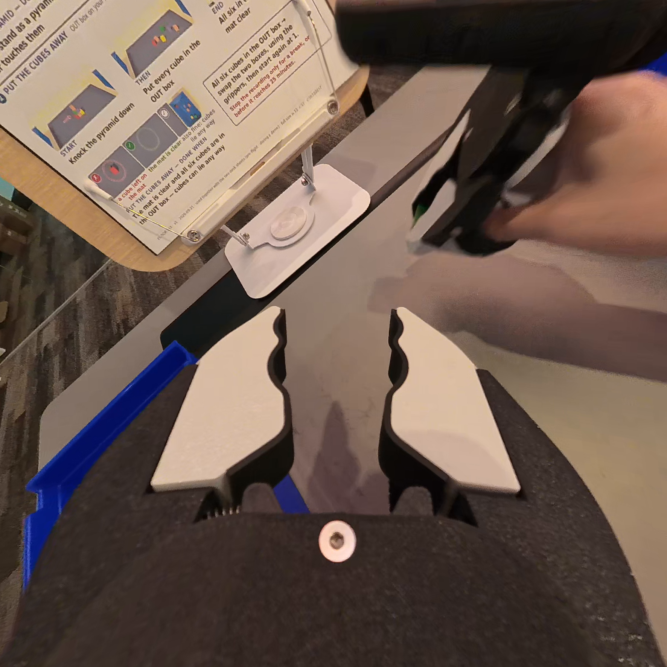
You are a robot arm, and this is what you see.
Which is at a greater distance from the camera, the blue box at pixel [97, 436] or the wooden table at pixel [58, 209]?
blue box

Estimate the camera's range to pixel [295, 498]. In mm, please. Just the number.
295

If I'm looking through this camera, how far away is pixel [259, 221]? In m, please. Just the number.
0.505

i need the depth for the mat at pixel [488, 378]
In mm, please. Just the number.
89

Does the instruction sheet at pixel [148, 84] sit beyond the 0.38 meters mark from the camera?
No

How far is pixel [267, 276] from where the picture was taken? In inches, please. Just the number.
17.5

